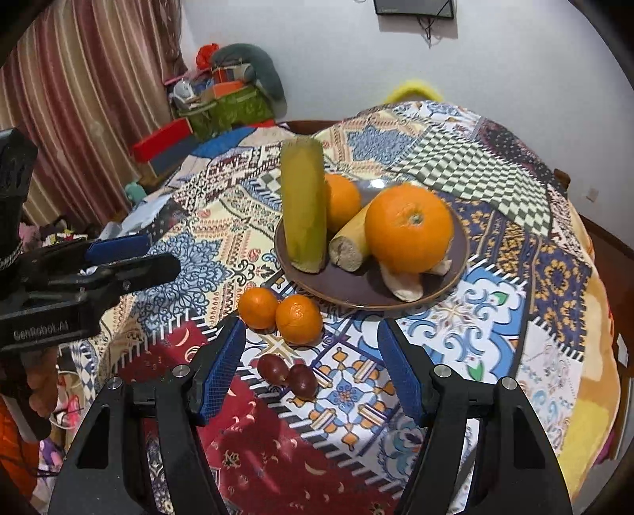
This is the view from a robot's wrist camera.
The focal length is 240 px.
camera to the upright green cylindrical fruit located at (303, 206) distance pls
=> 19.1cm from the camera.
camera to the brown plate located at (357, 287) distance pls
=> 19.6cm from the camera.
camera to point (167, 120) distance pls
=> 131.5cm from the camera.
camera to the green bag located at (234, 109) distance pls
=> 124.3cm from the camera.
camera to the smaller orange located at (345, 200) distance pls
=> 22.2cm from the camera.
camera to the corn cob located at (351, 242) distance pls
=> 19.5cm from the camera.
